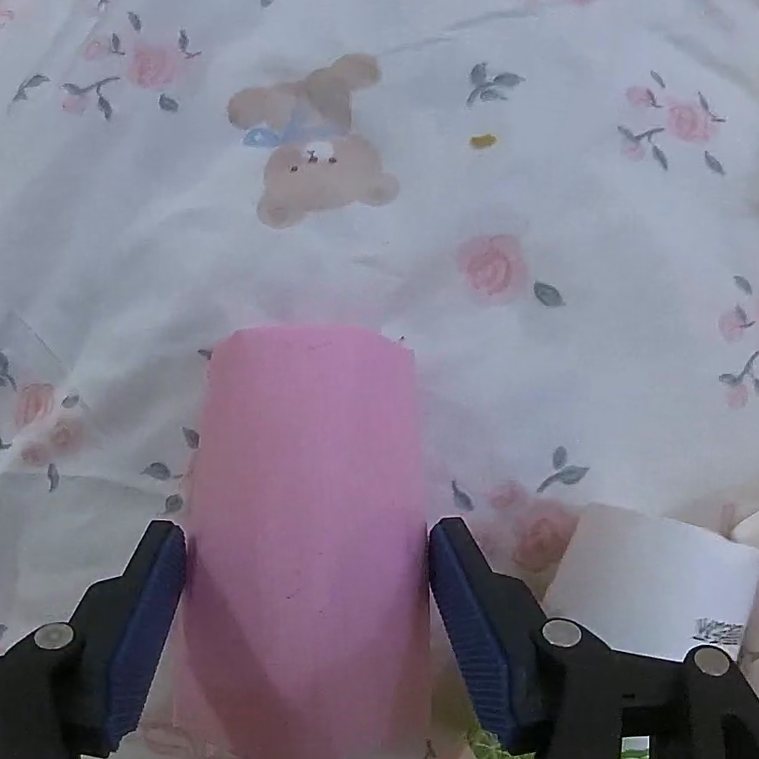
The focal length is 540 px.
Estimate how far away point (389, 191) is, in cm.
15.3
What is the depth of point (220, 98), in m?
0.165
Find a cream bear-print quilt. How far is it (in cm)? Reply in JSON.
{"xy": [488, 93], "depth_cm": 14.8}
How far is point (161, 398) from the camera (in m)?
0.164
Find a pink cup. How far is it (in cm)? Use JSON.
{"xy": [304, 613], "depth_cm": 9.9}
